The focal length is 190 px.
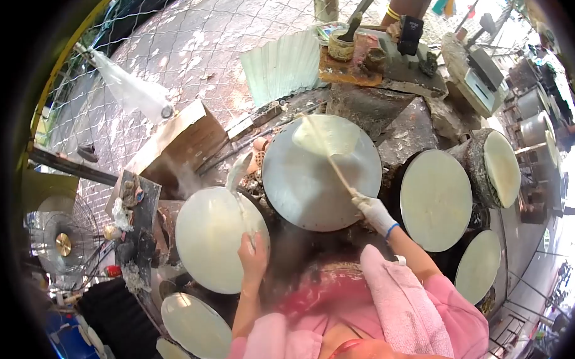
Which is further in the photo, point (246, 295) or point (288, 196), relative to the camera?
point (288, 196)

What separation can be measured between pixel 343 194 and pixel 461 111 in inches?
63.50

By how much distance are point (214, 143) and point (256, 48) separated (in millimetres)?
969

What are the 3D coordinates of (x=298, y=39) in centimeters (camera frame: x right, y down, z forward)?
(3.1, -60.0, 66.5)

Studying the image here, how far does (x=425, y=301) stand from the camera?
0.586ft

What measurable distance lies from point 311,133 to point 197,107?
81.4 cm

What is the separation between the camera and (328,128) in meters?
0.623

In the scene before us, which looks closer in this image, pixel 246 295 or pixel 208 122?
pixel 246 295

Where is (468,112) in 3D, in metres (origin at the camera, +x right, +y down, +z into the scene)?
(1.557, -0.644, 1.052)

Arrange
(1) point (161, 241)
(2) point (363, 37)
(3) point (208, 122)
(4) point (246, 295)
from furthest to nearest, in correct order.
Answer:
1. (3) point (208, 122)
2. (1) point (161, 241)
3. (2) point (363, 37)
4. (4) point (246, 295)

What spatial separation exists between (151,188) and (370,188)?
85.0cm

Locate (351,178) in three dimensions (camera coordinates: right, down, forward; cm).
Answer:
(20.5, -0.5, 59.6)

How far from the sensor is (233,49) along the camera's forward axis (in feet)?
5.811

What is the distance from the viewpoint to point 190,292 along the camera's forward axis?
61.2 cm

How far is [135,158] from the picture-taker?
103.7cm

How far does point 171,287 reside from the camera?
39.16 inches

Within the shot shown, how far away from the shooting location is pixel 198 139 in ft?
4.450

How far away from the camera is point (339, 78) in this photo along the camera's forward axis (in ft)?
1.741

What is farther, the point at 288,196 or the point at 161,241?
the point at 161,241

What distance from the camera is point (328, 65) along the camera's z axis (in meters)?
0.528

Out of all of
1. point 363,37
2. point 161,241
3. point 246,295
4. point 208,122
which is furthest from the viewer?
point 208,122

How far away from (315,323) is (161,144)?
1.242 m

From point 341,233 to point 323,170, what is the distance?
0.823m
